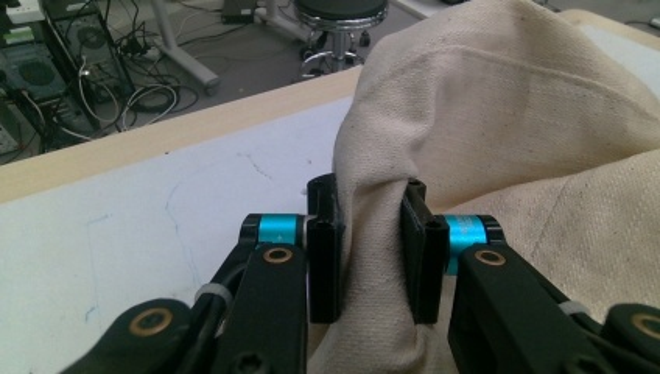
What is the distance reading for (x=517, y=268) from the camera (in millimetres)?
68

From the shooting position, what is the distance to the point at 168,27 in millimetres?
1493

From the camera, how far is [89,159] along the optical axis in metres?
0.289

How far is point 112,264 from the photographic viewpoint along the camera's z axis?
0.208 meters

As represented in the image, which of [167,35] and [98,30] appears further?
[167,35]

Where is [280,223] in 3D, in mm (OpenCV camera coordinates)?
(-12, 10, 87)

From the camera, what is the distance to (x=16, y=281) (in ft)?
0.651

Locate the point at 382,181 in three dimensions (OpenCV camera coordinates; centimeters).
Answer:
(1.6, -0.1, 10.1)

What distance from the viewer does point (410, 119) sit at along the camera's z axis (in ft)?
0.377

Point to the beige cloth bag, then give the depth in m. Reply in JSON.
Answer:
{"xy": [498, 141], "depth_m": 0.144}

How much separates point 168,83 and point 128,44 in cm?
36.2

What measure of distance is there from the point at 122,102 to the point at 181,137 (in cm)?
130.5

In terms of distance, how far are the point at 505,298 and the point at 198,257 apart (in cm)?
19.2

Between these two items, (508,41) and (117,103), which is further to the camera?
(117,103)

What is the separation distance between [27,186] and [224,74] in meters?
1.399

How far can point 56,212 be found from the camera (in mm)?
232

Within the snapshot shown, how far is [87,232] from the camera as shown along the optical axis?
22.2 cm

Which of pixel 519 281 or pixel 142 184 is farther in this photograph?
pixel 142 184
